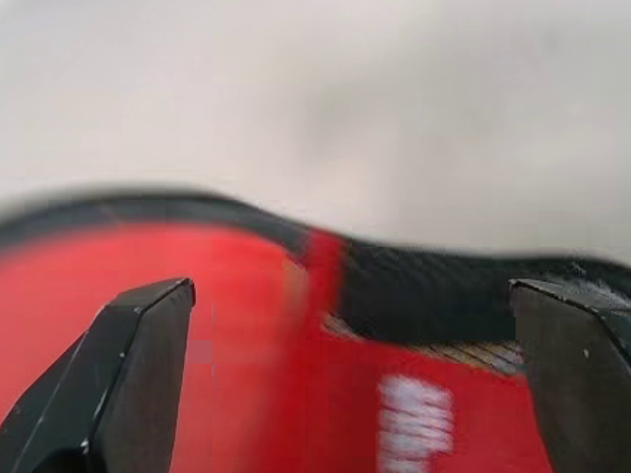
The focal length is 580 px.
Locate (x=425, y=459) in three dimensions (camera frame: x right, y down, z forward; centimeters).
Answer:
(2.7, 5.5, 14.2)

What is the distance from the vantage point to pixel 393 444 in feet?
0.480

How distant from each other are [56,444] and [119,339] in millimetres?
16

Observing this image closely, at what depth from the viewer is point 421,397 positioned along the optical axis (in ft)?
0.516

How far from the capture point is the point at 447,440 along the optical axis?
0.476 ft

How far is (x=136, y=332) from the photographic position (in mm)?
74

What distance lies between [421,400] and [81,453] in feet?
0.372

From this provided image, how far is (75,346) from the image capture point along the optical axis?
72mm

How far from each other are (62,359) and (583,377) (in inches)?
2.69

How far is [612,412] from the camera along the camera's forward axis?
0.235ft

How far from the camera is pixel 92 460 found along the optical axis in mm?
59

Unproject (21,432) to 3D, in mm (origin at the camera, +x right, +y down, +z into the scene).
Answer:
(-31, 21, 61)

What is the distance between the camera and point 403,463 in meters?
0.142

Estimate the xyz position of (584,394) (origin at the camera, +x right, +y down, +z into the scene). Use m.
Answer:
(0.036, 0.022, 0.078)

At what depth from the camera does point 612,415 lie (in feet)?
0.234
